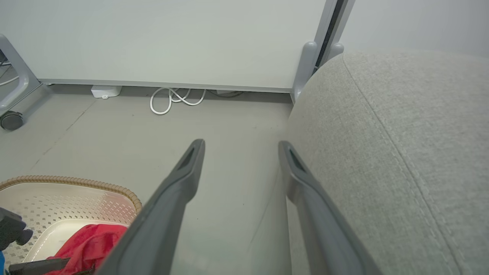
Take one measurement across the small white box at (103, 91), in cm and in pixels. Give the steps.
Actual span: about 9.7 cm
Endpoints: (91, 91), (119, 92)
Span in the image = sqrt((119 - 91)^2 + (92 - 91)^2) = 28 px
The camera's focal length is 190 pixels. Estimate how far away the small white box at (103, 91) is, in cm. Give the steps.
Depth = focal length * actual span / span in the image = 190 * 9.7 / 28 = 65.8 cm
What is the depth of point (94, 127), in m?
0.594
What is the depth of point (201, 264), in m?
0.369
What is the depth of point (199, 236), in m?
0.403
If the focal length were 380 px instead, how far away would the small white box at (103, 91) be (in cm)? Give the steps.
Depth = focal length * actual span / span in the image = 380 * 9.7 / 28 = 131.6 cm
